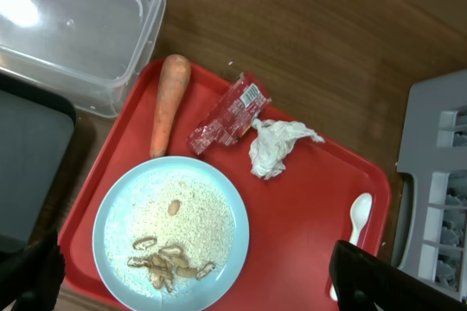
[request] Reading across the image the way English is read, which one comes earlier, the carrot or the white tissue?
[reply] The carrot.
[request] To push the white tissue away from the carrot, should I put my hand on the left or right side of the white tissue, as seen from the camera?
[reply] Left.
